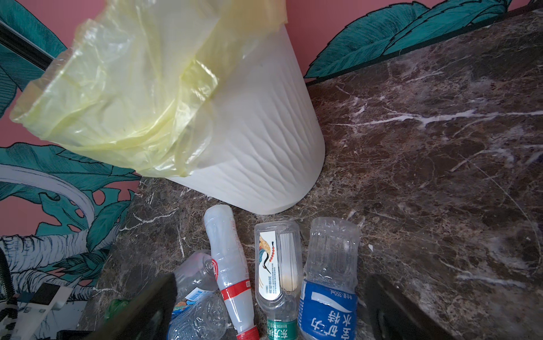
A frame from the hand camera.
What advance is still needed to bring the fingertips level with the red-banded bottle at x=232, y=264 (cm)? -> 14.4 cm ahead.
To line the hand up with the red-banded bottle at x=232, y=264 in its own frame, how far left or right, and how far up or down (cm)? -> The sideways and vertical offset from the gripper's axis to the red-banded bottle at x=232, y=264 is 5.9 cm to the left and 16.0 cm down.
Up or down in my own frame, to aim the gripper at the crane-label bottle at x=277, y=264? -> To aim directly at the crane-label bottle at x=277, y=264, the end effector must shift, in its own frame, down.
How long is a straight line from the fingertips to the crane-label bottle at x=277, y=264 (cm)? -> 16.0 cm away.
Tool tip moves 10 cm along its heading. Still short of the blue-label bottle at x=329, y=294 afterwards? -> No.
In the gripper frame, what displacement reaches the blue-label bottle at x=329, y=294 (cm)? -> The hand-frame displacement from the fingertips to the blue-label bottle at x=329, y=294 is 6.3 cm to the right, 11.0 cm down and 6.7 cm forward.
